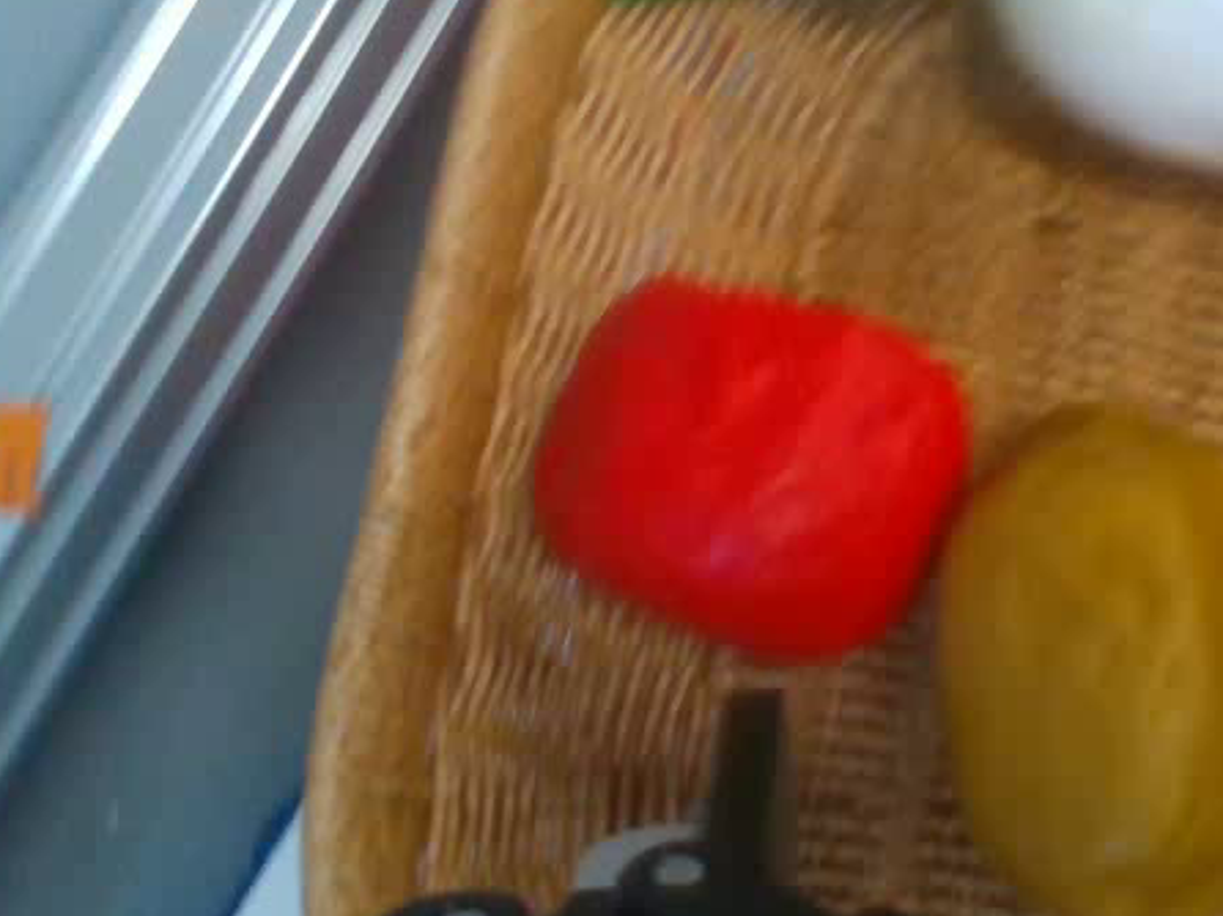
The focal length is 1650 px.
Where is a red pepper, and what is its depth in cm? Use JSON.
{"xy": [755, 464], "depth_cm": 27.5}
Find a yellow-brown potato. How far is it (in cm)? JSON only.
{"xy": [1111, 662], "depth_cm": 25.7}
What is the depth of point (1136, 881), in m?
0.26
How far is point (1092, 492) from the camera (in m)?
0.27
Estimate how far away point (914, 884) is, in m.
0.30
